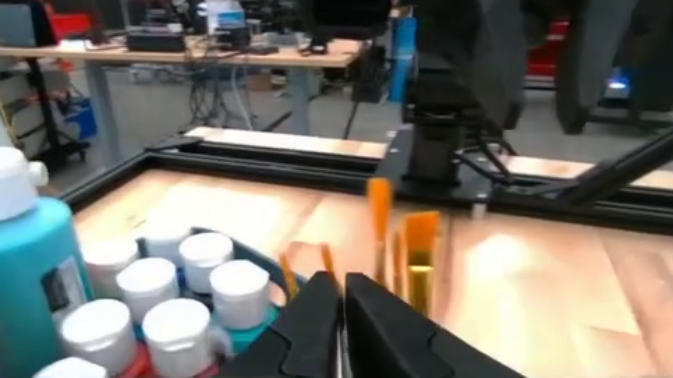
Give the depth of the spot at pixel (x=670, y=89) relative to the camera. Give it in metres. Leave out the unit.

3.373

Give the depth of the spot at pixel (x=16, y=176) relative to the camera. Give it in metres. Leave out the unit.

0.171

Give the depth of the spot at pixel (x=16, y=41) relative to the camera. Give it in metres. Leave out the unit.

2.147

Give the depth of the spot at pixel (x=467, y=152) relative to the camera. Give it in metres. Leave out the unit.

0.561

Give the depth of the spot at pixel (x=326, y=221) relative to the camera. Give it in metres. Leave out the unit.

0.469

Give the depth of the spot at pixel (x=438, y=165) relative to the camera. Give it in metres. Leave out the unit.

0.500

